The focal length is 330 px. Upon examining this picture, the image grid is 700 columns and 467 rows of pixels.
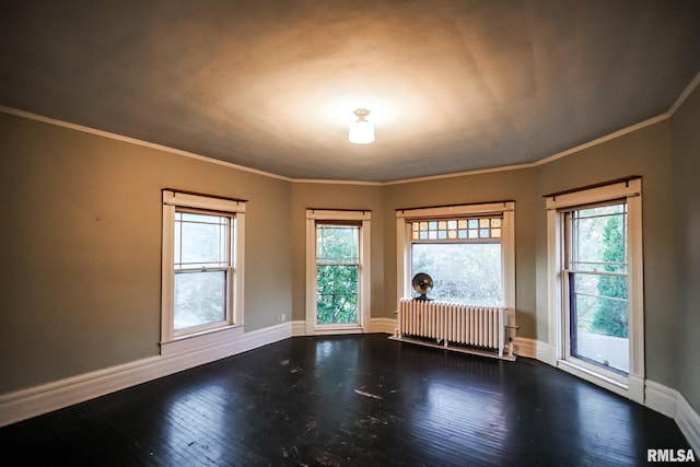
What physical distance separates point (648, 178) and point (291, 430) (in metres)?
3.78

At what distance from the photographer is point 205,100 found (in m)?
2.53

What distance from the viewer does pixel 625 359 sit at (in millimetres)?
3287

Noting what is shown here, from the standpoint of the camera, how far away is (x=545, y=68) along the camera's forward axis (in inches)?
81.0

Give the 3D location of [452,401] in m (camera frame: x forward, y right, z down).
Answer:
(3.06, 0.95, 1.56)

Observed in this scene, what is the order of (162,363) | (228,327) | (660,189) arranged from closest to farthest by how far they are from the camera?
(660,189) → (162,363) → (228,327)

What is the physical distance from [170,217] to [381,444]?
3.15m

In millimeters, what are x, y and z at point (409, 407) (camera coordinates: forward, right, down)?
(2955, 532, 1551)

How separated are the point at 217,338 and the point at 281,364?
3.07 ft

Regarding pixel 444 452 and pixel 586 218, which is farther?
pixel 586 218

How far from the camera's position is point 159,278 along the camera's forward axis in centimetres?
369

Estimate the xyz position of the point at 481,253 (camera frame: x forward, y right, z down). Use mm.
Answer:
(4855, 1932, 289)

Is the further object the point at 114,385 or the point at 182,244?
the point at 182,244

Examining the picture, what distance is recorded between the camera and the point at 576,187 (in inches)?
145

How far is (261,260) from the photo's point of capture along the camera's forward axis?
4.89 metres

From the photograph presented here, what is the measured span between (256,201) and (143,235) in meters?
1.60

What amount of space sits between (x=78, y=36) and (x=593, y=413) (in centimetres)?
451

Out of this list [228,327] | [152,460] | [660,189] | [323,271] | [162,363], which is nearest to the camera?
[152,460]

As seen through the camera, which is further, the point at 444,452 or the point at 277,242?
the point at 277,242

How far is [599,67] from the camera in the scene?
204 centimetres

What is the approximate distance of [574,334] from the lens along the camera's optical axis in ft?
12.7

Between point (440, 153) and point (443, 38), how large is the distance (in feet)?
7.42

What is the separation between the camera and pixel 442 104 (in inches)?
102
